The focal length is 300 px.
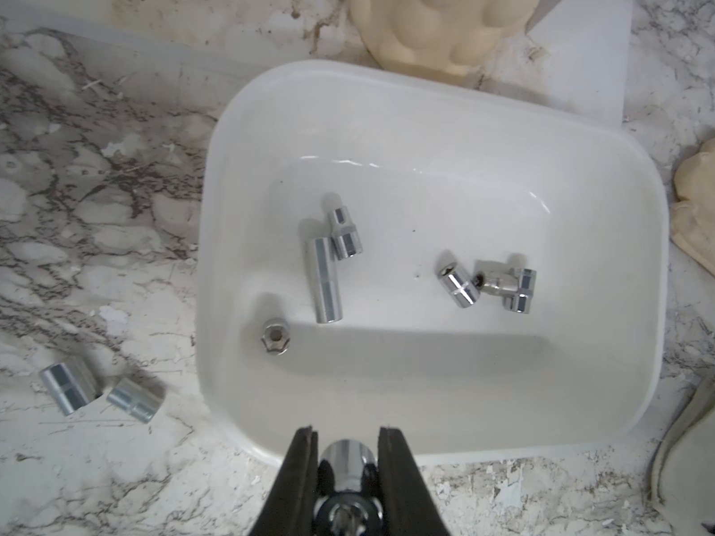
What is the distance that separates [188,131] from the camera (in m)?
0.17

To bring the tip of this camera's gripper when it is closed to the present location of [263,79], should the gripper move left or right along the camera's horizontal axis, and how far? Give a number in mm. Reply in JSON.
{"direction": "left", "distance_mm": 34}

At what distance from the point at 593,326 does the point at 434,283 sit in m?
0.11

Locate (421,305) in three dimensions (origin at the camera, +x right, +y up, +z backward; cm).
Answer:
(4.3, -2.5, -20.9)

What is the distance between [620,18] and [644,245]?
0.564 ft

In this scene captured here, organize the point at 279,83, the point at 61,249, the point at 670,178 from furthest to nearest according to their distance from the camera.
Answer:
1. the point at 670,178
2. the point at 61,249
3. the point at 279,83

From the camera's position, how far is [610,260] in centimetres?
19.8

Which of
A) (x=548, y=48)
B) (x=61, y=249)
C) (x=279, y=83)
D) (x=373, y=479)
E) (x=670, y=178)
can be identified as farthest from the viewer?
(x=670, y=178)

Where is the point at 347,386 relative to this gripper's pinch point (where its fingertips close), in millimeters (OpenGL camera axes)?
(-2, -20, -98)

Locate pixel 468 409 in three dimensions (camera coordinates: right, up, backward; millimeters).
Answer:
(65, -79, -180)

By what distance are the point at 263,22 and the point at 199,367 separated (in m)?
0.18

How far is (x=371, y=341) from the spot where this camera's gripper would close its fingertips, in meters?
0.11

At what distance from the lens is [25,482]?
152 millimetres

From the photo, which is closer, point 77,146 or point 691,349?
point 77,146

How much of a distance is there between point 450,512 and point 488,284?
158 mm

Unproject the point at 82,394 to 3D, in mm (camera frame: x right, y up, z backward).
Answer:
(-143, -62, -149)

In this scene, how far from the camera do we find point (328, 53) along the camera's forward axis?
180 millimetres

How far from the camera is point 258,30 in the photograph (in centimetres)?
17.1

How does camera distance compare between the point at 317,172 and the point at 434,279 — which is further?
the point at 434,279

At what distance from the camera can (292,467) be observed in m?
0.07

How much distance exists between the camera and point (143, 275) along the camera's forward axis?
0.550ft

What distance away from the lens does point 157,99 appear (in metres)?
0.17

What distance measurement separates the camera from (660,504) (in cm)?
25.7

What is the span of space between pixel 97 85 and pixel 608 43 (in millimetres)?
342

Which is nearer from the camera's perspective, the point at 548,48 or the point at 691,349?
the point at 548,48

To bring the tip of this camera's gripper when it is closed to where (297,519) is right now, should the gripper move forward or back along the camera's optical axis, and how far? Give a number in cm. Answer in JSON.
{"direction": "back", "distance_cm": 3.3}

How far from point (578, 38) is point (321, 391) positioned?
0.29m
